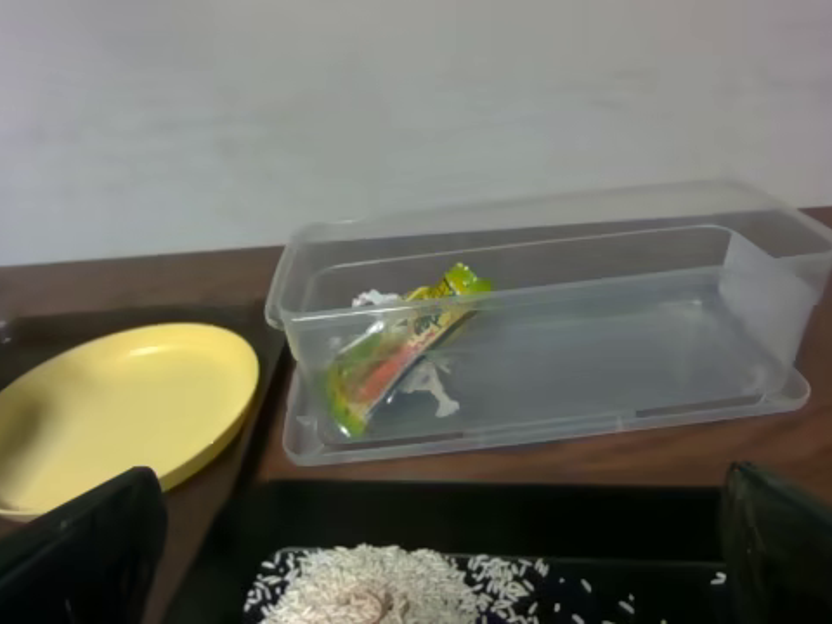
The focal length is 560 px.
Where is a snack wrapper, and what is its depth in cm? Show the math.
Pixel: (375, 361)
Opposite edges: (331, 414), (466, 267)
Apparent size = √((466 − 331)² + (414 − 267)²) = 200 px
Physical size ≈ 13.1 cm
Depth = focal length × physical size ÷ apparent size = 560 × 13.1 ÷ 200 = 36.7 cm
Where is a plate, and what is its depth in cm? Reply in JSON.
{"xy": [136, 401], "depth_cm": 39.7}
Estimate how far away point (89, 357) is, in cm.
42.9
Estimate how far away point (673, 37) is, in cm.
51.3
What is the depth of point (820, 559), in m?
0.07
